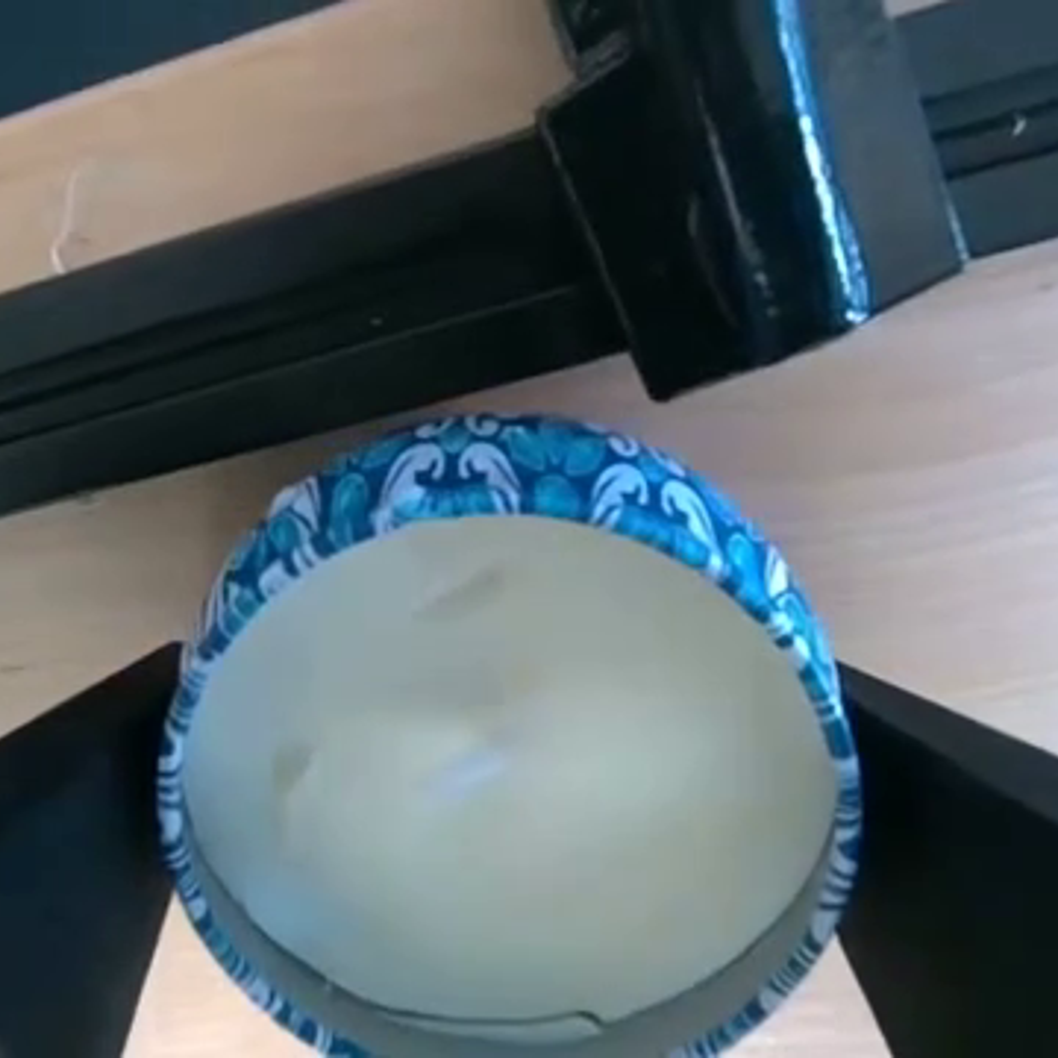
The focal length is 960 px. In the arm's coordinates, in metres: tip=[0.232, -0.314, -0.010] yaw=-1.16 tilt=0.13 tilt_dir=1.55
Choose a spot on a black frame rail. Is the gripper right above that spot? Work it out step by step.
Black frame rail: at (210, 268)
Spot straight below the gripper: (498, 688)
Gap right in the image ≈ -0.024 m
Gap up in the image ≈ 0.048 m
Image right, in the arm's axes = (cos(yaw), sin(yaw)) = (cos(-1.16), sin(-1.16)) = (0.399, -0.917)
Image up, in the arm's axes = (-sin(yaw), cos(yaw)) = (0.917, 0.399)
Move = gap right × image right + gap up × image up = -0.024 × (0.399, -0.917) + 0.048 × (0.917, 0.399) = (0.034, 0.041) m
Goal = tip + move = (0.232, -0.314) + (0.034, 0.041) = (0.266, -0.273) m
Distance to move = √(0.034² + 0.041²) = 0.053 m
Lined up (within 0.02 m)? 0.053 ≥ 0.02, so no
